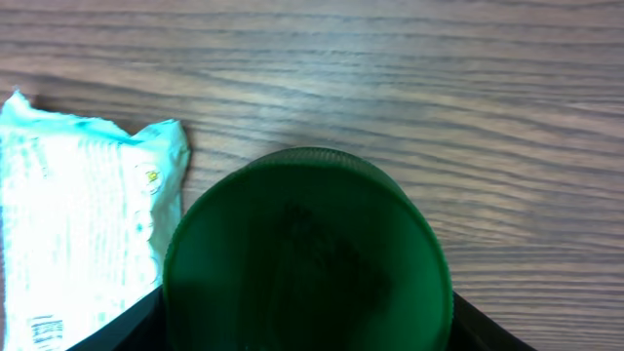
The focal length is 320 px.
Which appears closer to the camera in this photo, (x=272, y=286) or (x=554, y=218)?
(x=272, y=286)

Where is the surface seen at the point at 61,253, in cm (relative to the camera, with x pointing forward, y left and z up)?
(13.1, 10.3, -3.3)

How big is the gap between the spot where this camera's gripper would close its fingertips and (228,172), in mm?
78

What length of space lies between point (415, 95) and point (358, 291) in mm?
111

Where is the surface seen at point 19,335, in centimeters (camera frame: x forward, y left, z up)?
(13.4, 12.3, -6.9)

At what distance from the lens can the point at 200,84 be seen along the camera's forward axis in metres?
0.148

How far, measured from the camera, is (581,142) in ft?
0.510

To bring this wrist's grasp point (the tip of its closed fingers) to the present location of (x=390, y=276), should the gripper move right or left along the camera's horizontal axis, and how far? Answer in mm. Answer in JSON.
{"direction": "right", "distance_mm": 18}

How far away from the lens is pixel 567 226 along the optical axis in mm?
159

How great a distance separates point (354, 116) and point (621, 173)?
0.138 meters

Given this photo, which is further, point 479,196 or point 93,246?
point 479,196

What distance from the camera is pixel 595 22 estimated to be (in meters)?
0.150

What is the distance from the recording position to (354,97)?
0.151 meters

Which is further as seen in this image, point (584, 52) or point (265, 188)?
point (584, 52)

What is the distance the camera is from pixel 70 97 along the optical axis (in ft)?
0.482

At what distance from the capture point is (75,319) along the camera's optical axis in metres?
0.136

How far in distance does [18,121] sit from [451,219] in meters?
0.196

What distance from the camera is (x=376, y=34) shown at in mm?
148

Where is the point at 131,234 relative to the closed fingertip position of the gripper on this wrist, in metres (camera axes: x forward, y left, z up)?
(0.033, 0.072, 0.010)

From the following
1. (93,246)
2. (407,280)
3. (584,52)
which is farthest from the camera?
(584,52)

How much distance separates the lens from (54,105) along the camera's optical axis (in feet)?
0.482

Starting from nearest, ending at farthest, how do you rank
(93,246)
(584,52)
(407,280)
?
(407,280) < (93,246) < (584,52)

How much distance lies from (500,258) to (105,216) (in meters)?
0.186

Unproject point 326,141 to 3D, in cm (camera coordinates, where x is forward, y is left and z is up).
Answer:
(15.2, -0.8, 1.6)

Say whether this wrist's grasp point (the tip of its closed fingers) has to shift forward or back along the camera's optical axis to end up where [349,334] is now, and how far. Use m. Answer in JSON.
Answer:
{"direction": "back", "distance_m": 0.024}

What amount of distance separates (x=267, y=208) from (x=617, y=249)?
19.3 centimetres

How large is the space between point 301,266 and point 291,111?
9.5 centimetres
